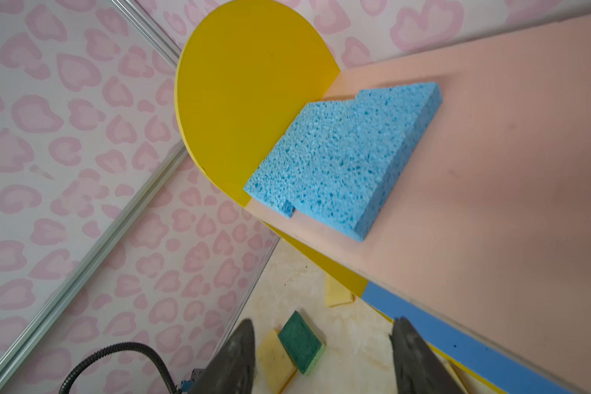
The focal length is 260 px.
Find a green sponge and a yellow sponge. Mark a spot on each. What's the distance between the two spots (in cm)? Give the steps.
Green sponge: at (302, 343), depth ≈ 58.0 cm
Yellow sponge: at (276, 365), depth ≈ 58.5 cm
Offset in the image plane ≈ 7.7 cm
Depth offset = 58.5 − 58.0 = 0.5 cm
Total distance = √(offset in the image plane² + depth offset²) = √(7.7² + 0.5²) = 7.7 cm
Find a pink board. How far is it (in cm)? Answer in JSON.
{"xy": [528, 235], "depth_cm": 11.5}
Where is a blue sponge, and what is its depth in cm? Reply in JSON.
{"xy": [330, 170], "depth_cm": 19.9}
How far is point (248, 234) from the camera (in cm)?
87.6
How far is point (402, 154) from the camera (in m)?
0.17
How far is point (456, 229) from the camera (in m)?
0.13
